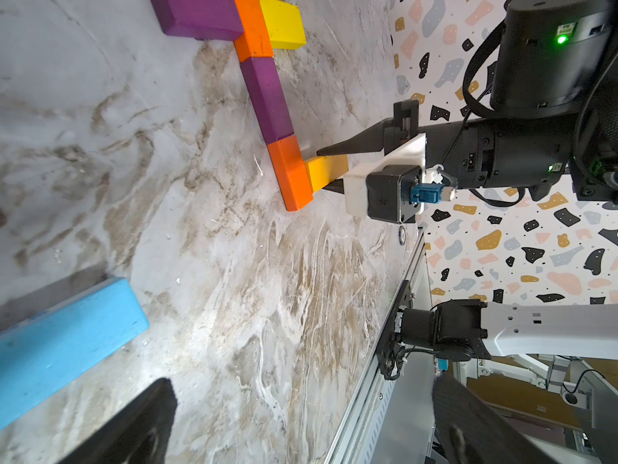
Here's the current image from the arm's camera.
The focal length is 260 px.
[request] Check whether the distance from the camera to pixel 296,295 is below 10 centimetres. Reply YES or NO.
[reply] NO.
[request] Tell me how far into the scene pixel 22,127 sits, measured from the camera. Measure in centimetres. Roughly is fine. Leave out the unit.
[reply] 11
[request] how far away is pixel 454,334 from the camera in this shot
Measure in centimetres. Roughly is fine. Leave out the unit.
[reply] 41
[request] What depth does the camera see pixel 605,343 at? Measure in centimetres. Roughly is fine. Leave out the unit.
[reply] 31
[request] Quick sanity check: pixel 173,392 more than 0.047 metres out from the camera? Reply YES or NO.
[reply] YES.
